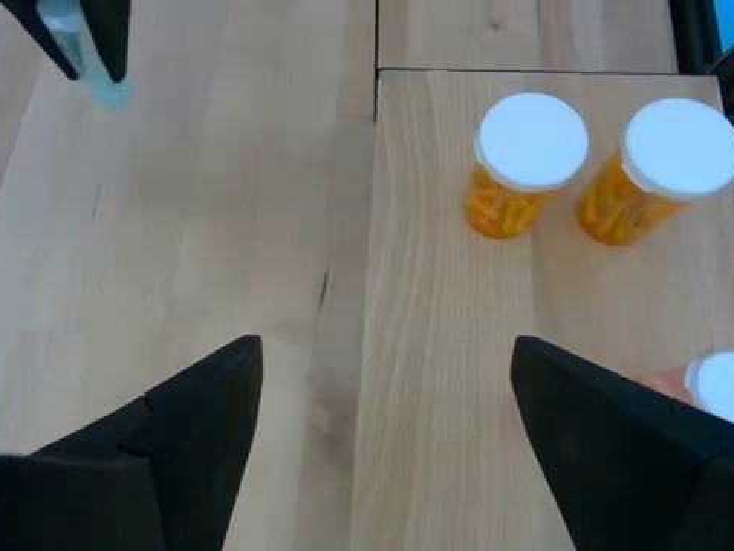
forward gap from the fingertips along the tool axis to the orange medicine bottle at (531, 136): 4.7 inches.
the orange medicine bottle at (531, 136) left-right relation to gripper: Right.
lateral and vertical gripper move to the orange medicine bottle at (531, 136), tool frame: 2.8 inches right / 1.6 inches up.
